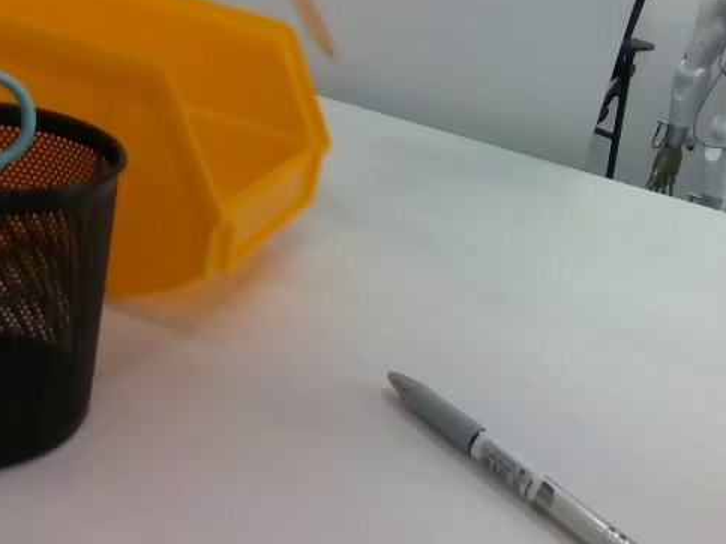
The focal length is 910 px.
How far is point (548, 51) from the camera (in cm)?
84.7
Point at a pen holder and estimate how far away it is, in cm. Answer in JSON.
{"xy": [42, 291], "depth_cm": 29.7}
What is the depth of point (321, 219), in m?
0.577
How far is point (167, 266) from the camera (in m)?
0.416
